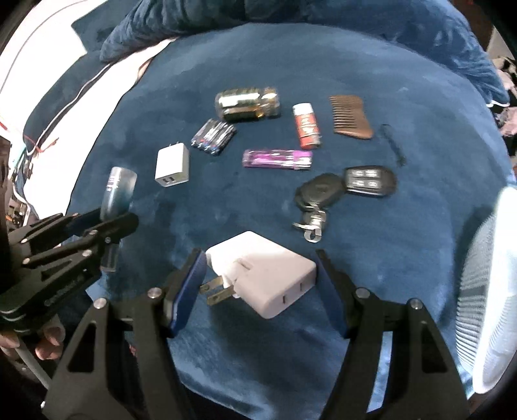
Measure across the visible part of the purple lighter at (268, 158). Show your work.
Actual span ≈ 8.1 cm
Edge pixels: (242, 158), (311, 160)
Span in the image = sqrt((311 - 242)^2 + (160 - 158)^2) = 69 px
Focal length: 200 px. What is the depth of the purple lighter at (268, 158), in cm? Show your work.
Distance = focal length * actual span / span in the image = 200 * 8.1 / 69 = 23.5 cm
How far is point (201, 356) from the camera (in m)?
0.16
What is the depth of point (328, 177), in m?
0.20
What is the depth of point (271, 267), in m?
0.11
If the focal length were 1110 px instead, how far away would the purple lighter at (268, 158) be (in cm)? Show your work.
Distance = focal length * actual span / span in the image = 1110 * 8.1 / 69 = 130.3 cm
